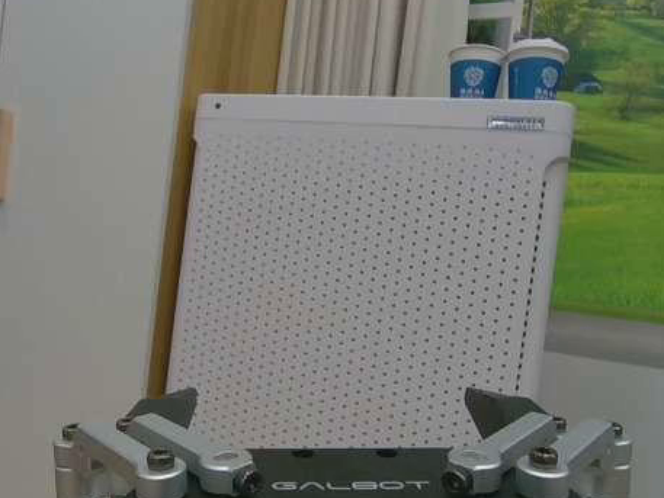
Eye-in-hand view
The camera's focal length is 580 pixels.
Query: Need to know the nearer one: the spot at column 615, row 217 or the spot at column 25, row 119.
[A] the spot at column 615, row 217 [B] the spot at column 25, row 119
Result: B
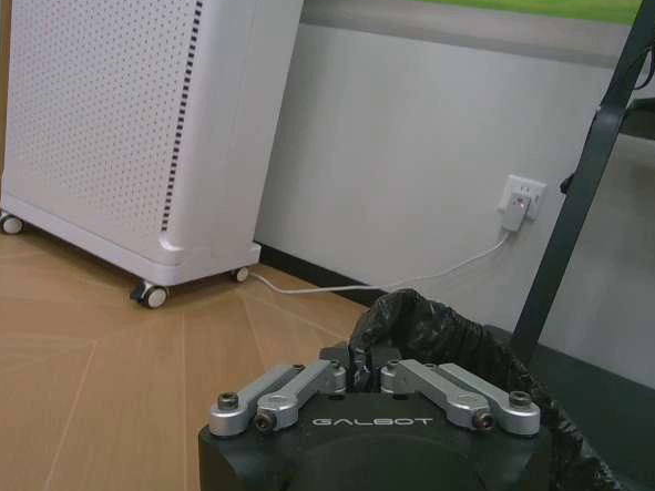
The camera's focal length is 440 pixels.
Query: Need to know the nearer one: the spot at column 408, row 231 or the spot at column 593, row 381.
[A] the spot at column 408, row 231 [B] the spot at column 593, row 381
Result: B
